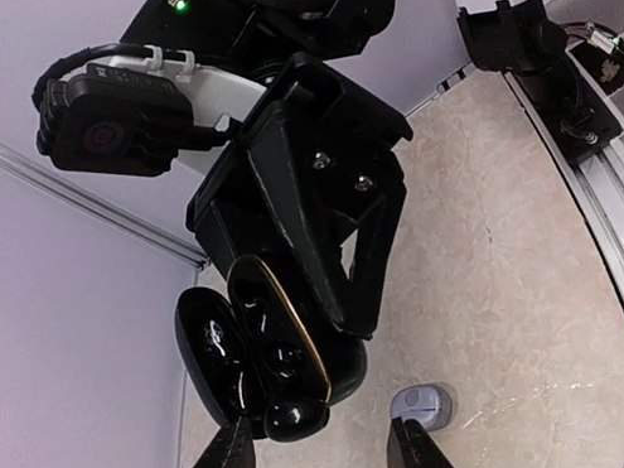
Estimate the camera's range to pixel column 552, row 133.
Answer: 417 mm
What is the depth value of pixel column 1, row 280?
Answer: 641 mm
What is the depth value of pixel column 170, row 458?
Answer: 717 mm
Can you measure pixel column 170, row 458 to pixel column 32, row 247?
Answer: 461 mm
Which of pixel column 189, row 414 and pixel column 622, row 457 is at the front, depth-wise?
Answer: pixel column 622, row 457
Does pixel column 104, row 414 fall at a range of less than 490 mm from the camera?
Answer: no
